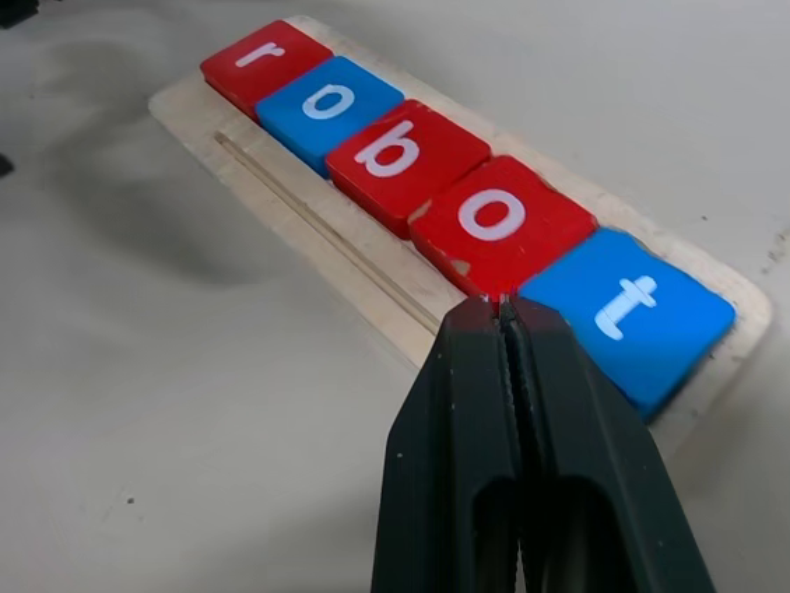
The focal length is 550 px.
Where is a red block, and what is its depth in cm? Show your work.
Pixel: (411, 153)
Opposite edges: (359, 205), (446, 117)
Size in the image = √((446 − 359)² + (205 − 117)²) = 124 px
Real size ≈ 3.2 cm
Distance = focal length × real size / size in the image = 550 × 3.2 / 124 = 14.2 cm
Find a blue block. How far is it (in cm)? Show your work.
Pixel: (648, 320)
Opposite edges: (576, 249), (693, 367)
Size in the image = √((693 − 576)² + (367 − 249)²) = 166 px
Real size ≈ 3.2 cm
Distance = focal length × real size / size in the image = 550 × 3.2 / 166 = 10.6 cm
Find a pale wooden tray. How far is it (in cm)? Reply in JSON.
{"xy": [378, 270], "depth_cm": 12.8}
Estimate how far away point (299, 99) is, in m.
0.15
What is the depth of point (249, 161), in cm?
15.1
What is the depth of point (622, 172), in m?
0.14
